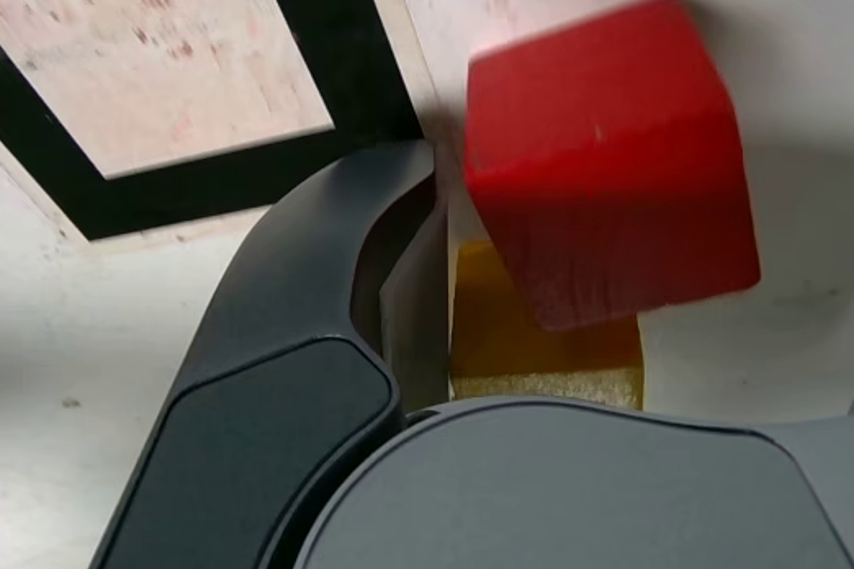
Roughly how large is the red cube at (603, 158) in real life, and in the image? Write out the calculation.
Real span ≈ 5.4 cm
Edges: (561, 30), (653, 307)
Span in the image = √((653 − 561)² + (307 − 30)²) = 292 px
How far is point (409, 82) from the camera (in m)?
0.132
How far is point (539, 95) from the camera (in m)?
0.109
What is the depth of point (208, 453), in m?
0.066
